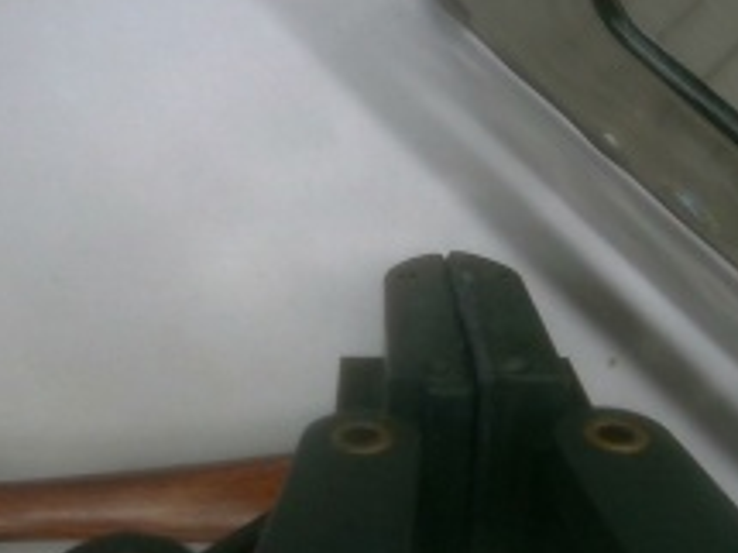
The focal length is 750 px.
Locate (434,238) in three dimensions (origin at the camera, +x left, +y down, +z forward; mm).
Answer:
(-11, -6, 126)

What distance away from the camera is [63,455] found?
12.2 centimetres

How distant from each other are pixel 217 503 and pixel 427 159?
0.066 metres

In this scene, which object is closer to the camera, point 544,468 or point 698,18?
point 544,468

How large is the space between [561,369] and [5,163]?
0.107 meters

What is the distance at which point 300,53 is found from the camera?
134mm

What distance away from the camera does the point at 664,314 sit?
0.120 meters

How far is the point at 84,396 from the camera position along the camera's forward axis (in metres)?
0.124

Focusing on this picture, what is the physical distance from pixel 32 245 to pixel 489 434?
93 mm

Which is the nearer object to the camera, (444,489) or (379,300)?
(444,489)

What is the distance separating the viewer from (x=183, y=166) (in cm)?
13.1

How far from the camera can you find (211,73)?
0.442 ft

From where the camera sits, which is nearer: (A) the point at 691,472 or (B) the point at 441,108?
(A) the point at 691,472

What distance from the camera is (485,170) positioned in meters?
0.127

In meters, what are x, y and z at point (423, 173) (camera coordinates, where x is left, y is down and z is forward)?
(-0.009, -0.018, 0.128)

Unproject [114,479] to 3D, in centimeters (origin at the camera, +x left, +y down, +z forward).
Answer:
(3.8, 3.0, 11.1)

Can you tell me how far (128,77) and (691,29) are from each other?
0.330 ft

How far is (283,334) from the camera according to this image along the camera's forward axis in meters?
0.124

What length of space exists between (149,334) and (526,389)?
74mm

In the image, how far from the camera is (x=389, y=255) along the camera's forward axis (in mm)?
126
